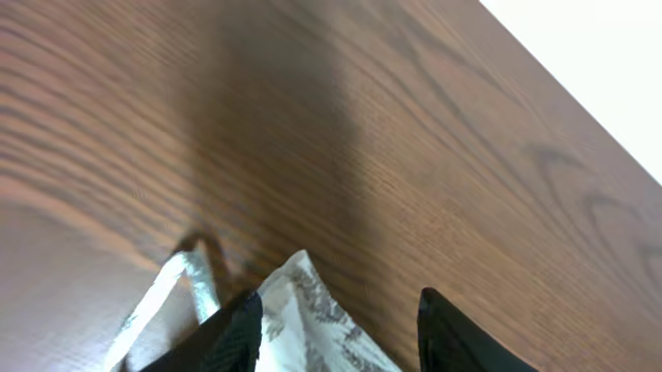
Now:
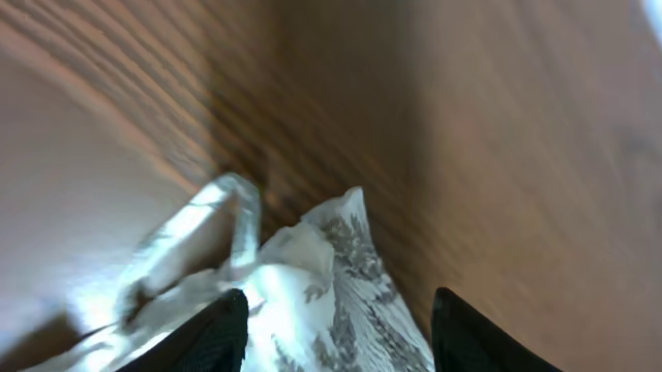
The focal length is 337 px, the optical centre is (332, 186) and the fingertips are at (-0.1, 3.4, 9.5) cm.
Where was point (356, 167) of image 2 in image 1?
[295, 240]
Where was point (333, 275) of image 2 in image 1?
[302, 322]
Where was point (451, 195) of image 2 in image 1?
[392, 235]
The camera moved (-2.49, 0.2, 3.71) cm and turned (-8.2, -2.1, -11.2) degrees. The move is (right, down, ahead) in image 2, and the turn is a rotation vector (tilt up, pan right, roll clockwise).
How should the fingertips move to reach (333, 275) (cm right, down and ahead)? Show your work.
Same point in image 1: (302, 322)
Lens distortion: small
Without the rotation = (302, 322) rotated by (8.2, 2.1, 11.2) degrees = (295, 262)
Shift in x = 295 − 333 = -38 px
Pixels from centre = 295 − 332 = -37 px
Depth = (focal length × move right − pixels from centre × move ahead) ÷ shift = (337 × (-2.49) − (-37) × 3.71) ÷ (-38) = (-839.13 − (-137.27)) ÷ (-38) = -701.86 ÷ (-38) = 18.5 cm
Right of the camera = (x − centre x) × depth ÷ focal length = (333 − 332) × 18.5 ÷ 337 = 0.1 cm
Down from the camera = (y − centre y) × depth ÷ focal length = (275 − 186) × 18.5 ÷ 337 = 4.9 cm
Offset = (right, down, depth) − fingertips = (0.1, 4.9, 18.5) − (-0.1, 3.4, 9.5) = (0.2, 1.5, 9.0) cm
Would closing now pinch that exact spot? no
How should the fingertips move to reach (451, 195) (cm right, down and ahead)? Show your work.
Same point in image 1: (392, 235)
Lens distortion: small
Without the rotation = (392, 235) rotated by (8.2, 2.1, 11.2) degrees = (398, 199)
Shift in x = 398 − 451 = -53 px
Pixels from centre = 398 − 332 = 66 px
Depth = (focal length × move right − pixels from centre × move ahead) ÷ shift = (337 × (-2.49) − 66 × 3.71) ÷ (-53) = (-839.13 − 244.86) ÷ (-53) = -1083.99 ÷ (-53) = 20.5 cm
Right of the camera = (x − centre x) × depth ÷ focal length = (451 − 332) × 20.5 ÷ 337 = 7.2 cm
Down from the camera = (y − centre y) × depth ÷ focal length = (195 − 186) × 20.5 ÷ 337 = 0.5 cm
Offset = (right, down, depth) − fingertips = (7.2, 0.5, 20.5) − (-0.1, 3.4, 9.5) = (7.3, -2.9, 11.0) cm
Would closing now pinch that exact spot? no
